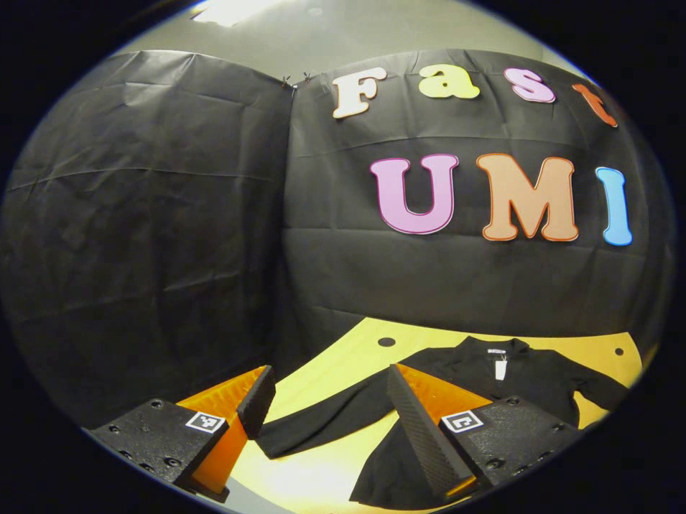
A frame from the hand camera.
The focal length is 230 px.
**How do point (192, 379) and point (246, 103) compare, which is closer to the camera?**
Point (192, 379)

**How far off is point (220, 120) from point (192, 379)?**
1090 millimetres

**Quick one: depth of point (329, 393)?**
396 millimetres

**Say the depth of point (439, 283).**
725 millimetres

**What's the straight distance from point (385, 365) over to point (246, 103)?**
1235 millimetres

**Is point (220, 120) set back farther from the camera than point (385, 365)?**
Yes

